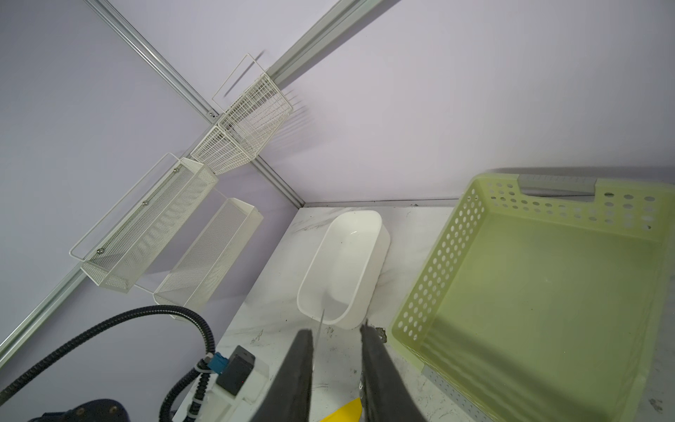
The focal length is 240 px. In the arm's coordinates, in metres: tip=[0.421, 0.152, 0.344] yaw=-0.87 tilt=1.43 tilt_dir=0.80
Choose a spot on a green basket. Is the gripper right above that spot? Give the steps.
Green basket: pixel (438, 263)
Spot straight below the gripper: below the image
Error right in the image ≈ 0.022 m
Error up in the image ≈ 0.200 m
Image right, in the arm's axes = (cos(yaw), sin(yaw)) = (cos(-0.87), sin(-0.87)) = (0.645, -0.764)
Image up, in the arm's axes = (-sin(yaw), cos(yaw)) = (0.764, 0.645)
Move = error right * image right + error up * image up = 0.022 * (0.645, -0.764) + 0.200 * (0.764, 0.645) = (0.167, 0.112) m
Goal = tip + move = (0.421, 0.152) + (0.167, 0.112) = (0.588, 0.264) m
Length of the move = sqrt(0.167^2 + 0.112^2) = 0.201 m
Lined up (within 0.02 m)? 0.201 >= 0.02, so no
